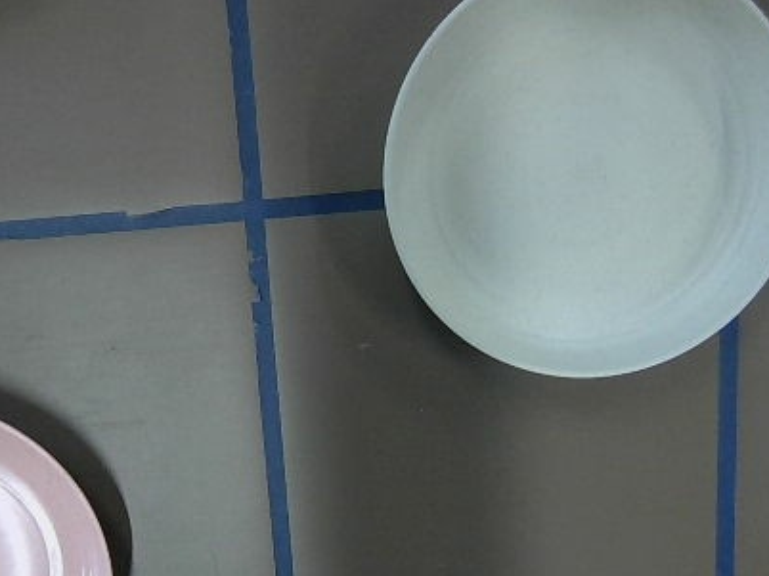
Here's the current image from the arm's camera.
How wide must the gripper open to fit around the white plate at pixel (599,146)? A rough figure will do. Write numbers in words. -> Twenty centimetres
